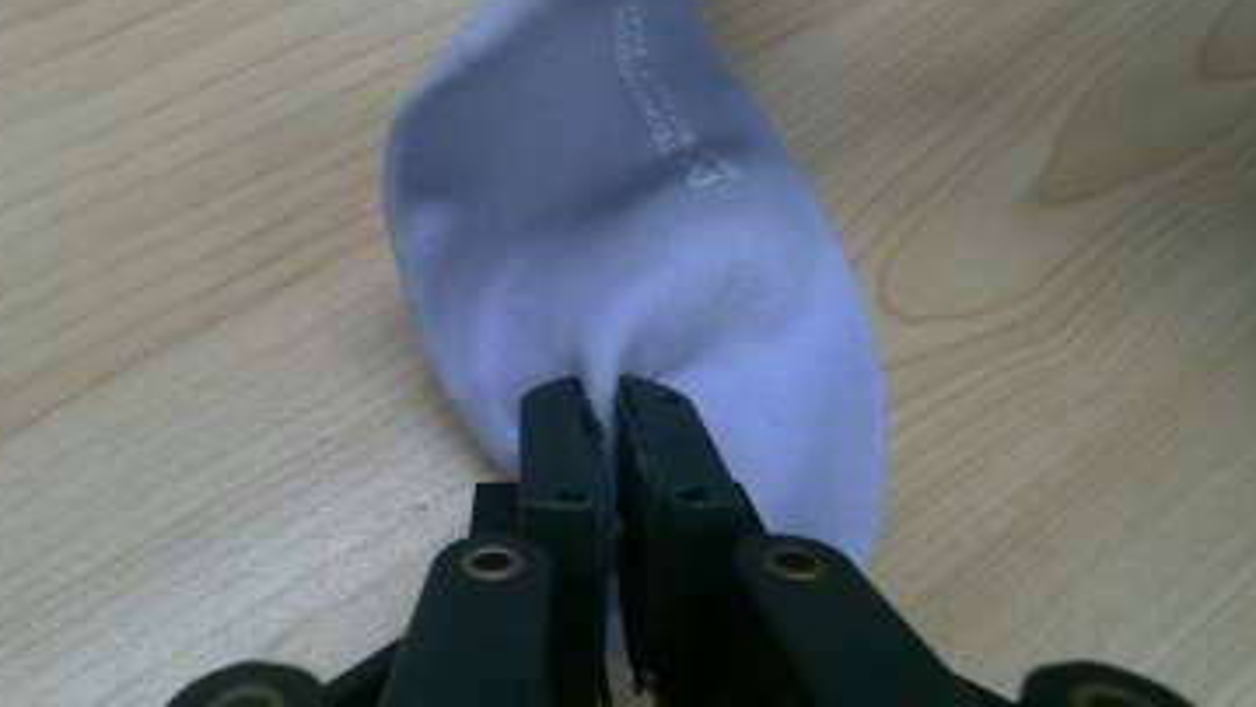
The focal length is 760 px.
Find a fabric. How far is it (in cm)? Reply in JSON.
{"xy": [617, 246], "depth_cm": 10.1}
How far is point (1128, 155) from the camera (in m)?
0.146
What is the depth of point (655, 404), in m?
0.089
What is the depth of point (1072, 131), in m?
0.147
